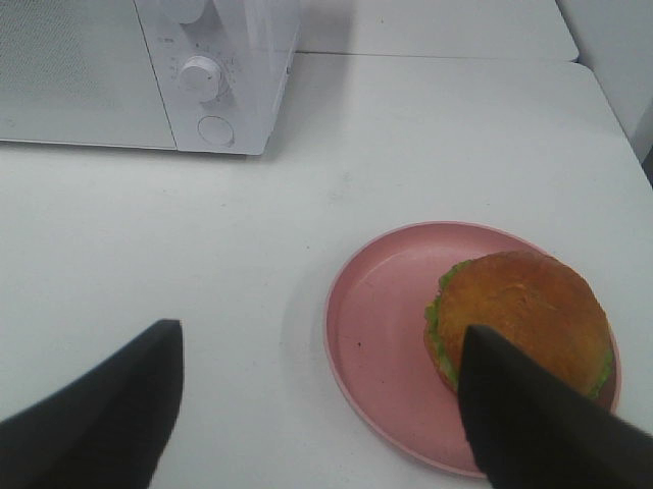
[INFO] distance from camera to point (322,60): 68.0 centimeters
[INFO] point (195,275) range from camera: 43.7 centimeters
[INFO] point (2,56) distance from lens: 46.7 centimeters
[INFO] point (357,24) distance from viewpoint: 74.3 centimeters
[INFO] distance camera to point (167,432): 10.7 centimeters
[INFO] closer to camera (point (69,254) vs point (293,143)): point (69,254)
